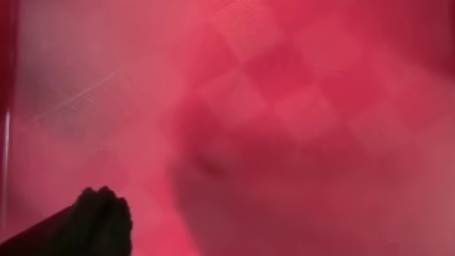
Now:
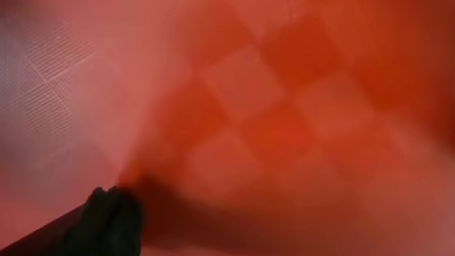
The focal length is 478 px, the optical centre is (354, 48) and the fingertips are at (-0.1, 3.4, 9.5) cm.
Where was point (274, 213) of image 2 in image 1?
[277, 144]
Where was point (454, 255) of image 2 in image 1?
[434, 179]
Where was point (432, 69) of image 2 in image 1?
[410, 9]
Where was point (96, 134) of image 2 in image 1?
[119, 74]
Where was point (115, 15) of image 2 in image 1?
out of view
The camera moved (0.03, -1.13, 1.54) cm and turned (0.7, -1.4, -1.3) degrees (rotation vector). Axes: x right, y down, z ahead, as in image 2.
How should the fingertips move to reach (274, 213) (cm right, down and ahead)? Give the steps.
Same point in image 1: (277, 144)
Lens distortion: small
Corrected for the turn = (277, 144) rotated by (-0.7, 1.4, 1.3) degrees = (287, 148)
Shift in y = 148 - 213 = -65 px
Pixels from centre = 148 - 48 = 100 px
Depth = (focal length × move down - pixels from centre × move ahead) / shift = (478 × (-1.13) - 100 × 1.54) / (-65) = (-540.14 - 154) / (-65) = -694.14 / (-65) = 10.7 cm
Right of the camera = (x - centre x) × depth / focal length = (274 - 354) × 10.7 / 478 = -1.8 cm
Down from the camera = (y - centre y) × depth / focal length = (213 - 48) × 10.7 / 478 = 3.7 cm
From the fingertips = (right, down, depth) - fingertips = (-1.8, 3.7, 10.7) - (-0.1, 3.4, 9.5) = (-1.7, 0.3, 1.2) cm
Is that point where the fingertips would close? maybe
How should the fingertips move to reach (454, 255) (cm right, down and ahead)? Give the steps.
Same point in image 1: (434, 179)
Lens distortion: small
Corrected for the turn = (434, 179) rotated by (-0.7, 1.4, 1.3) degrees = (443, 188)
Shift in y = 188 - 255 = -67 px
Pixels from centre = 188 - 48 = 140 px
Depth = (focal length × move down - pixels from centre × move ahead) / shift = (478 × (-1.13) - 140 × 1.54) / (-67) = (-540.14 - 215.6) / (-67) = -755.74 / (-67) = 11.3 cm
Right of the camera = (x - centre x) × depth / focal length = (454 - 354) × 11.3 / 478 = 2.4 cm
Down from the camera = (y - centre y) × depth / focal length = (255 - 48) × 11.3 / 478 = 4.9 cm
From the fingertips = (right, down, depth) - fingertips = (2.4, 4.9, 11.3) - (-0.1, 3.4, 9.5) = (2.5, 1.5, 1.8) cm
Is that point where the fingertips would close? no
